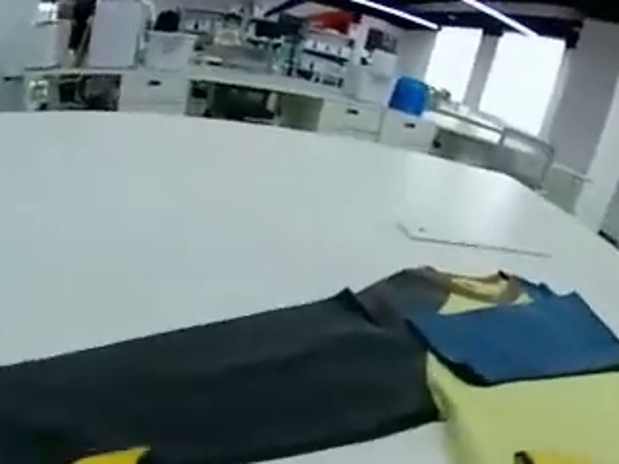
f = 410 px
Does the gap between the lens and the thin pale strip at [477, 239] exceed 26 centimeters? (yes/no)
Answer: Yes.
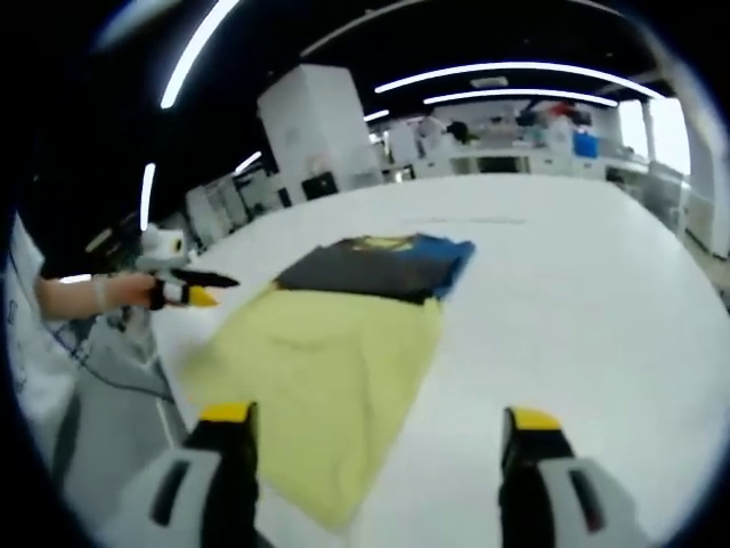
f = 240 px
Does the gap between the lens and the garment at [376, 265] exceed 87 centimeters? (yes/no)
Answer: No.
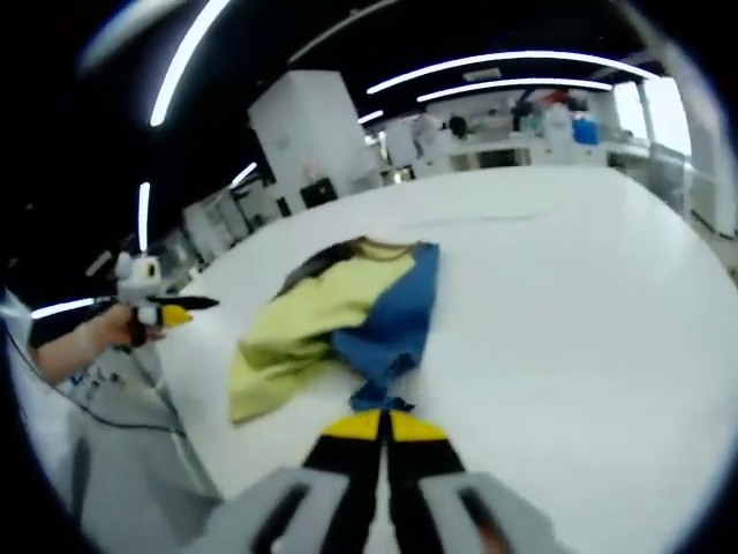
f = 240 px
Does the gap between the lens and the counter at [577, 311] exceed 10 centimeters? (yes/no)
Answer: Yes.
